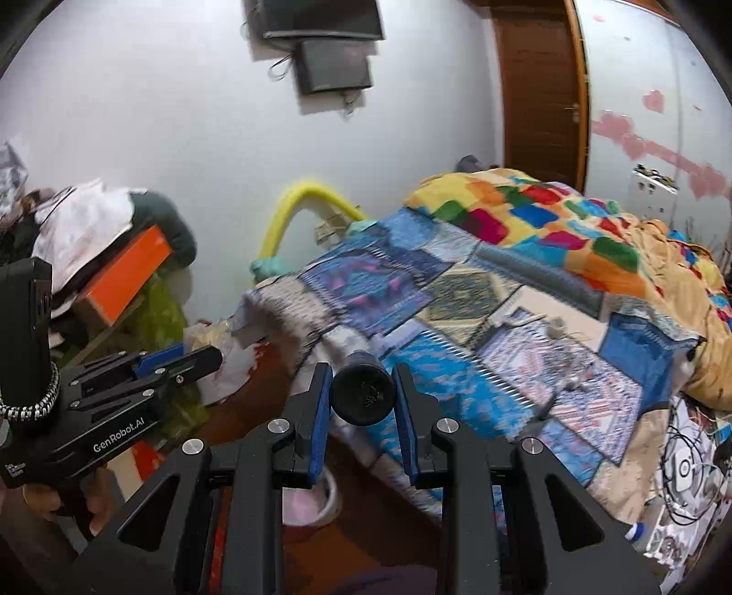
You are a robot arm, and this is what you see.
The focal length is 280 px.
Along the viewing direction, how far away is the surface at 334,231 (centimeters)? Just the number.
149.1
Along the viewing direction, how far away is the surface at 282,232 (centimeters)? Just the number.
128.3
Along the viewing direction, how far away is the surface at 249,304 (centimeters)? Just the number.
66.0
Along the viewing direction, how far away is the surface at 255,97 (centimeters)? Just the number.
90.2
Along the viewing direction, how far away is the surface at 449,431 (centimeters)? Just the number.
7.4
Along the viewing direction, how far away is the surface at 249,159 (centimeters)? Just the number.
102.7
